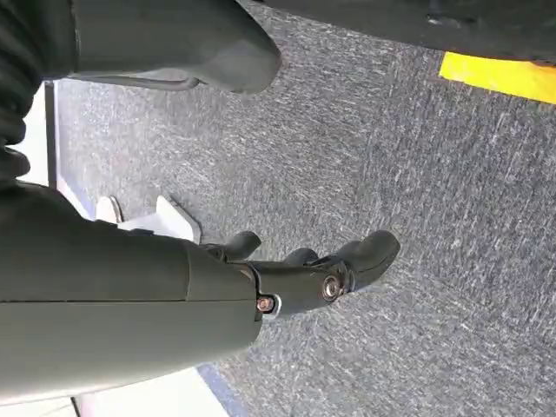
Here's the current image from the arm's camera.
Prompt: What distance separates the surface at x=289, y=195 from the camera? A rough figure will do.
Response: ~105 cm

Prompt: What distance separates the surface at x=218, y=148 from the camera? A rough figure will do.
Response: ~126 cm

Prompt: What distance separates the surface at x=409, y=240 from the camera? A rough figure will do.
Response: ~80 cm

